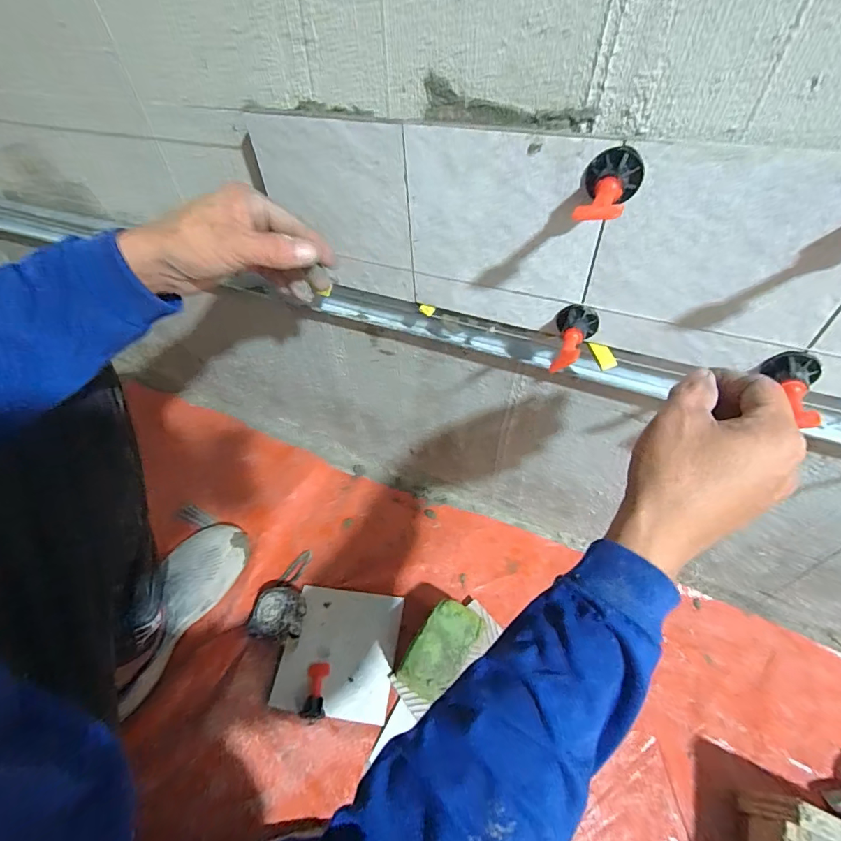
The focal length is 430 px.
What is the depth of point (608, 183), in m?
0.239
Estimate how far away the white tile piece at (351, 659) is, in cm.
56.9
